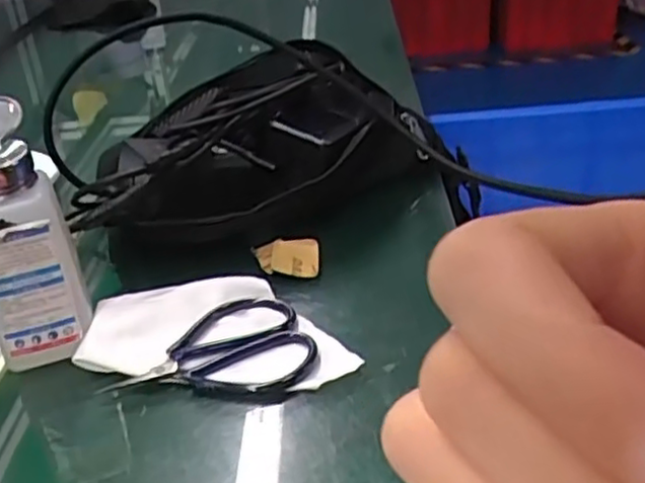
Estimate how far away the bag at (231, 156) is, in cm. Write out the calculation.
Opposite edges: (82, 230), (371, 79)
Actual size ≈ 25.2 cm
Apparent size = √((371 − 82)² + (230 − 79)²) = 326 px
Focal length ≈ 710 px
Depth = focal length × actual size / apparent size = 710 × 25.2 / 326 = 54.9 cm
